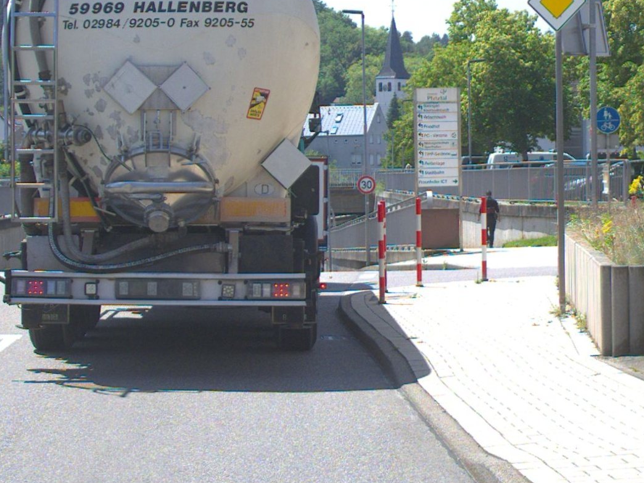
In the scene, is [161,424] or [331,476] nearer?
[331,476]

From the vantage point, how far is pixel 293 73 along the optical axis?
1624 cm

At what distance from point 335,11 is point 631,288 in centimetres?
316

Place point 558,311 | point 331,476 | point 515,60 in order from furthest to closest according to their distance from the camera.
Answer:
point 515,60 → point 558,311 → point 331,476

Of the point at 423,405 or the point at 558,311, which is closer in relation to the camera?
the point at 423,405

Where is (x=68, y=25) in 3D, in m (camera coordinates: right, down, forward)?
(-1.92, -1.62, 15.99)

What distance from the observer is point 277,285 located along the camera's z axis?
625 inches

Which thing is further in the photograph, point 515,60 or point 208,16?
point 515,60

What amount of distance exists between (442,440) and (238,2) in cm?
473

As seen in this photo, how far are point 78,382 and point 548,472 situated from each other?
259 inches

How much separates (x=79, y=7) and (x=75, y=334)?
11.0 feet

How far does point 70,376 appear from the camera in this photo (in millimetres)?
16474

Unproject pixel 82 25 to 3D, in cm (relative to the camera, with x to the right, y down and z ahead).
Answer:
(-181, -162, 1598)

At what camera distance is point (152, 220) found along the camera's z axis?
16.3 meters

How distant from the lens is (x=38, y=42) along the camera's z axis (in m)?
16.2

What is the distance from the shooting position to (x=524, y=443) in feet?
38.7

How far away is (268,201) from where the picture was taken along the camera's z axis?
1661cm

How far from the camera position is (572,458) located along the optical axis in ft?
35.4

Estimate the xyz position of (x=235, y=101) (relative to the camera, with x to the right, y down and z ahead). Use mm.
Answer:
(-650, -1053, 15981)

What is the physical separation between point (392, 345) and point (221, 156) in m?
3.19

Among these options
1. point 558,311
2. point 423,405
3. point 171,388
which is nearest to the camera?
point 423,405

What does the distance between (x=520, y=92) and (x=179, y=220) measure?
210ft

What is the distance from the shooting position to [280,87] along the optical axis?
16.2 metres
